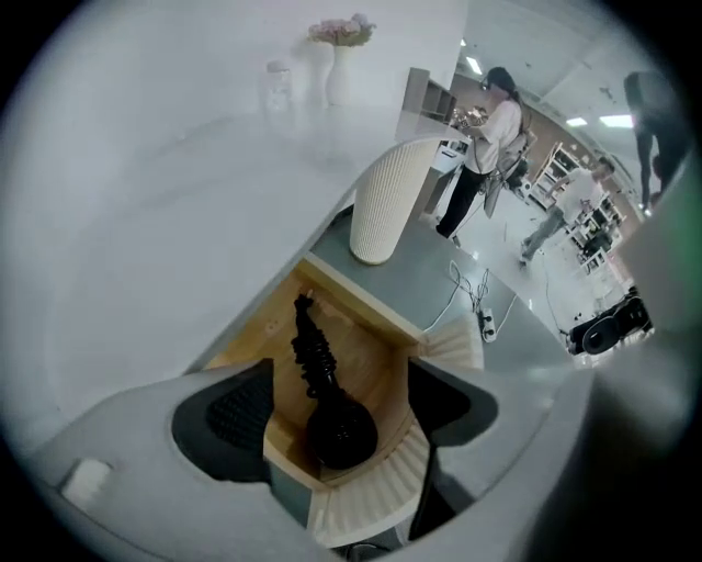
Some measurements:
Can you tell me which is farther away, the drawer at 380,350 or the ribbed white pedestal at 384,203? Farther: the ribbed white pedestal
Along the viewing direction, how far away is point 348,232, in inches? I'd estimate 45.2 inches.
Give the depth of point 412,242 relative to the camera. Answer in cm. 116.4 centimeters.
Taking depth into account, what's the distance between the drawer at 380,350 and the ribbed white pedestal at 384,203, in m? Estimated: 0.602 meters.
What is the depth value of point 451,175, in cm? Roughly 138.6 centimeters.
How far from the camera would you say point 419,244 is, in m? The camera is 1.162 meters from point 419,244.
